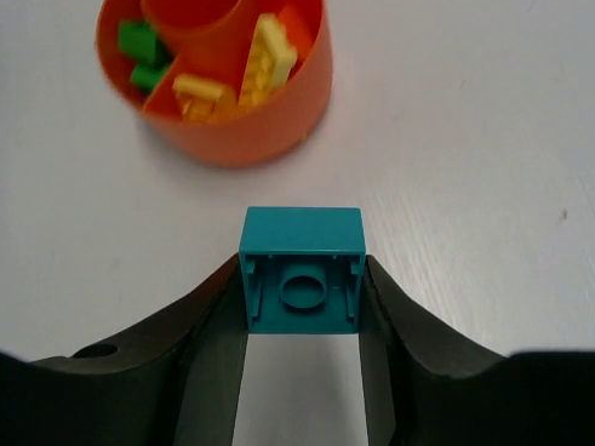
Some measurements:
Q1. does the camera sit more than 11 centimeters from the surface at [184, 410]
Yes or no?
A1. no

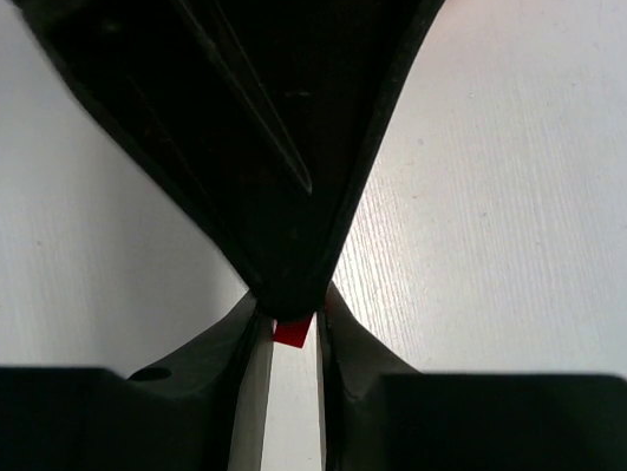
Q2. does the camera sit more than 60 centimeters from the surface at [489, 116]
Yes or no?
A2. no

